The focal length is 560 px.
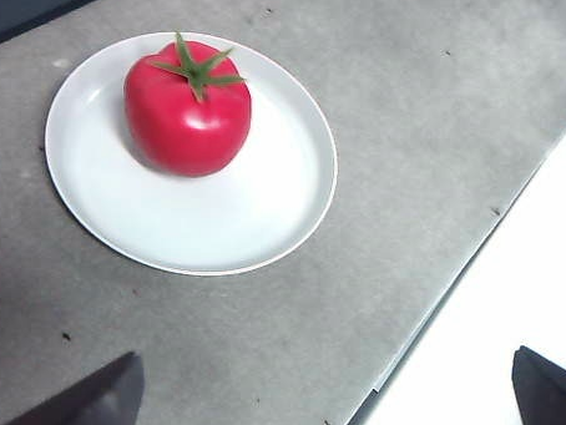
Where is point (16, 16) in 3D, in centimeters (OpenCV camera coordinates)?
(-17.9, -13.2, 40.4)

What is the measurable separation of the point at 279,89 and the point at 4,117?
0.183 m

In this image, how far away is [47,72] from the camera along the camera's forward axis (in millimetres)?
398

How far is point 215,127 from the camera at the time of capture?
13.44 inches

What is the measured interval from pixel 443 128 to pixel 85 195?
0.285 meters

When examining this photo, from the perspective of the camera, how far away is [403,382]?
0.364 m

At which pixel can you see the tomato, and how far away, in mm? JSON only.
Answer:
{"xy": [190, 110], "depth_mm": 336}

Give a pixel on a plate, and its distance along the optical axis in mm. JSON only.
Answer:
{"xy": [235, 222], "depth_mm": 380}

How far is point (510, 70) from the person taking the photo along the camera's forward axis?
1.730 ft

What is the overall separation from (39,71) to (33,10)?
47 millimetres

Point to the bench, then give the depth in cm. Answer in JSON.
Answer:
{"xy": [420, 116], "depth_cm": 47.1}

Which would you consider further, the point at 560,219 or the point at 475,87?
the point at 475,87

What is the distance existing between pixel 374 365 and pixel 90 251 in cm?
19.0

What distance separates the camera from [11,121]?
1.232 ft

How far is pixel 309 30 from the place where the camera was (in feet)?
1.582

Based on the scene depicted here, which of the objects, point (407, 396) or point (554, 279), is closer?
point (407, 396)

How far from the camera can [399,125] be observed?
18.15 inches

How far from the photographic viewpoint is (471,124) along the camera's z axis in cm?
48.2

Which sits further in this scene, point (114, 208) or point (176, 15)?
point (176, 15)

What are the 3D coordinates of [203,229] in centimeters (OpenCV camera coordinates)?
(-5.1, 1.1, 37.2)
